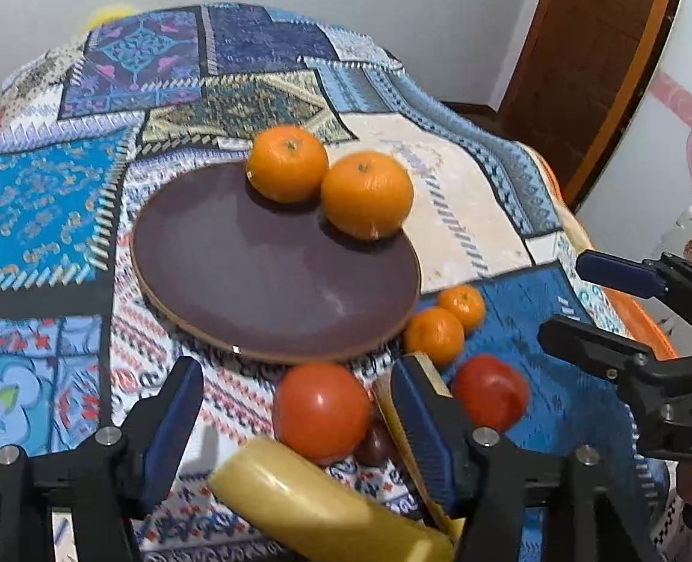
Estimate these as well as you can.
Question: please estimate depth for the point at x=186, y=82
Answer: 409 mm.

Question: the depth at the point at x=440, y=55?
Answer: 1656 mm.

Question: How far from the point at x=265, y=333 is the point at x=388, y=48?
Answer: 1749 mm.

Question: From this vantage point, how far off is the point at x=388, y=48?
Answer: 1504 mm.

Question: What distance is the point at x=220, y=115 from the camera at?
Answer: 387 mm.

Question: distance from camera to the point at x=162, y=250?
Answer: 207 mm.

